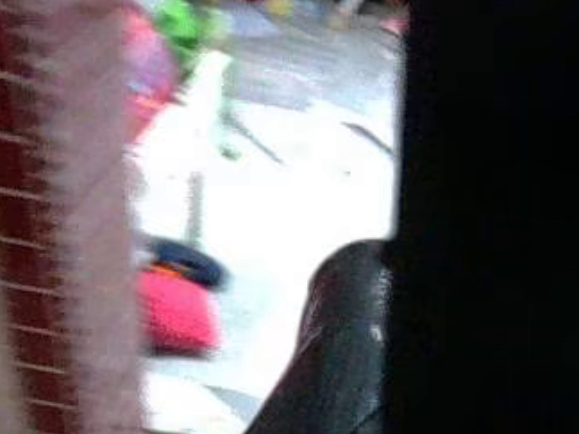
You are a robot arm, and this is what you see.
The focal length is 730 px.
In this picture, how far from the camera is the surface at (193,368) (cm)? ~113.2 cm
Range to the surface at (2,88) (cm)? ~54.8 cm
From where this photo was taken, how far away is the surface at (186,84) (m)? ~1.065 m
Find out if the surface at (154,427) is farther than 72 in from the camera no
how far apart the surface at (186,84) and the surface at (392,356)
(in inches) ~40.8 in
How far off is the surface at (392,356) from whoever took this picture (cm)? ~5.8 cm
